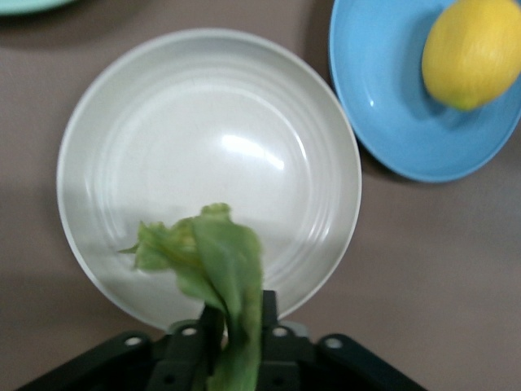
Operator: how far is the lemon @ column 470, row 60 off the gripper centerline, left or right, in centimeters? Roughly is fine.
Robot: 15 centimeters right
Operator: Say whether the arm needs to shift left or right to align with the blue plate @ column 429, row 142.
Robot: right
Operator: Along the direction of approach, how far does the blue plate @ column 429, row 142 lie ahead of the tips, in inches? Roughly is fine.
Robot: 4 inches
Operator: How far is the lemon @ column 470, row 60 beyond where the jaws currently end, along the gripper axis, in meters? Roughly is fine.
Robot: 0.07 meters
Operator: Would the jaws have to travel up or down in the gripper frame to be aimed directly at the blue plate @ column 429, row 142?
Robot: up
